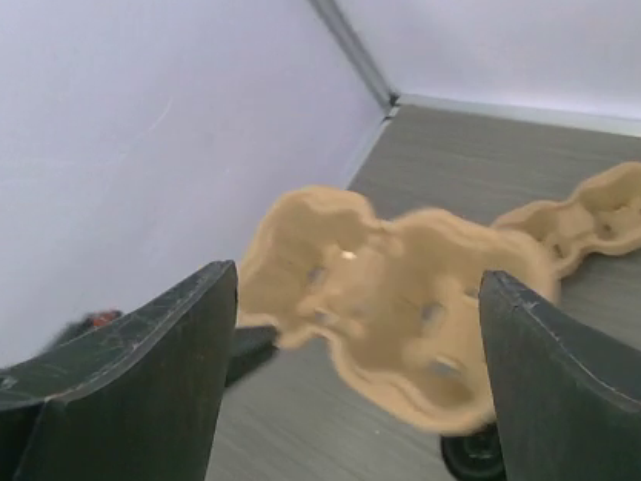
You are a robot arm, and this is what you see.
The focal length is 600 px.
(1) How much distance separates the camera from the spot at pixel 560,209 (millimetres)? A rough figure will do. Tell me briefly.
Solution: Maybe 688 mm.
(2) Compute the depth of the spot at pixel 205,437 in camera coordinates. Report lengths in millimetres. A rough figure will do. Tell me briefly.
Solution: About 129 mm.
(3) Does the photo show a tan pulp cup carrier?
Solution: Yep
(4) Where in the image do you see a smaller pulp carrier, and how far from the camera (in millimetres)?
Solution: 595,215, 687 mm
